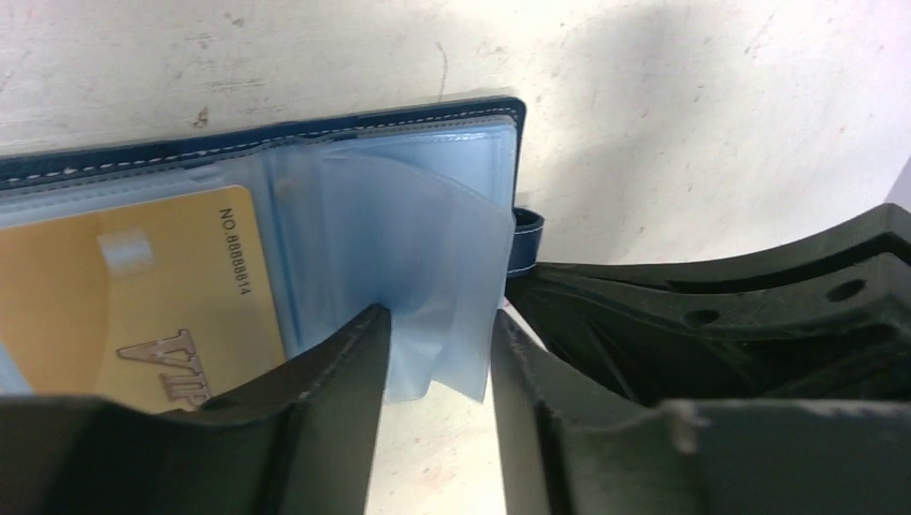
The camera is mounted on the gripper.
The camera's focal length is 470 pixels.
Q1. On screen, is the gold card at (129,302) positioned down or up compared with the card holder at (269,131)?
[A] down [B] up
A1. [A] down

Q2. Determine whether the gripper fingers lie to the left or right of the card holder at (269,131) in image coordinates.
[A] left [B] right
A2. [B] right

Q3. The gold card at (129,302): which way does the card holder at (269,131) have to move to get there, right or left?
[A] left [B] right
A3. [A] left

